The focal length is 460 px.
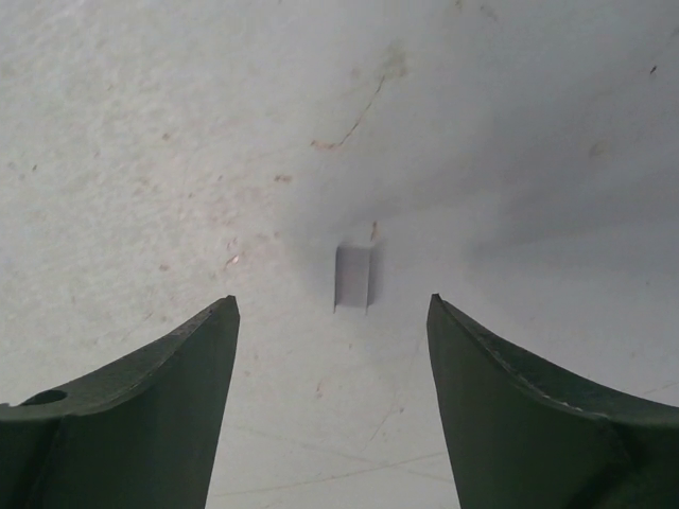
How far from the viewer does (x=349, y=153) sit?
0.154 m

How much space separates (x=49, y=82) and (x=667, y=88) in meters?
0.196

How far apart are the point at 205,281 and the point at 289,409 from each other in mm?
74

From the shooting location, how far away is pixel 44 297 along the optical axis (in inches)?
7.61

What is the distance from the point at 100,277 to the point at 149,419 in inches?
5.06

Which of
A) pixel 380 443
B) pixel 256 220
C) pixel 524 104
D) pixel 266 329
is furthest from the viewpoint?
pixel 380 443

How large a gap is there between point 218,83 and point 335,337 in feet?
0.349

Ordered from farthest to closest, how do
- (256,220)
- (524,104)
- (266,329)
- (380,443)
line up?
(380,443) > (266,329) > (256,220) > (524,104)

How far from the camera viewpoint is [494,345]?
10.3 cm

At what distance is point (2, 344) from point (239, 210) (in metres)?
0.139

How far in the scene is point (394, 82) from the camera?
0.466ft

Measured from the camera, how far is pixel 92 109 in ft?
0.504

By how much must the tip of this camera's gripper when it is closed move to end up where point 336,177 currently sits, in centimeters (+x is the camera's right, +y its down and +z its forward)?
(0.2, -4.3, 0.8)

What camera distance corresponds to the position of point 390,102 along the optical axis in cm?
14.5

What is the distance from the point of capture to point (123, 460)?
0.068 meters

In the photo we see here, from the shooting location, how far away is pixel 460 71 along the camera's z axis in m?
0.139

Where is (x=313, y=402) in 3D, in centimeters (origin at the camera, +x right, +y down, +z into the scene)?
(-1.2, 6.7, 20.8)

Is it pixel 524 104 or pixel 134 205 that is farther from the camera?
pixel 134 205

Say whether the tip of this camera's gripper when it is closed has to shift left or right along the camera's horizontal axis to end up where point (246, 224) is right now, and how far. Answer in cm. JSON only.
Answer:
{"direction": "left", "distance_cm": 3.2}

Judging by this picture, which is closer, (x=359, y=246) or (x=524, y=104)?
(x=524, y=104)

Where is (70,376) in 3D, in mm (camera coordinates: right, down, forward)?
(-127, 58, 214)

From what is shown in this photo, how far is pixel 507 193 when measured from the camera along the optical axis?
0.156m

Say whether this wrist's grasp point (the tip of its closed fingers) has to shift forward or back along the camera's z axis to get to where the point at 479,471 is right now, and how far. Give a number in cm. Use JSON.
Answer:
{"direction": "back", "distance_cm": 5.2}

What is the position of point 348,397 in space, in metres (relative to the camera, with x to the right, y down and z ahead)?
(0.004, 0.064, 0.205)

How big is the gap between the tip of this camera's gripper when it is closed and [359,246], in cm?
3.0

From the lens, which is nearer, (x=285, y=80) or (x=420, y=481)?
(x=285, y=80)
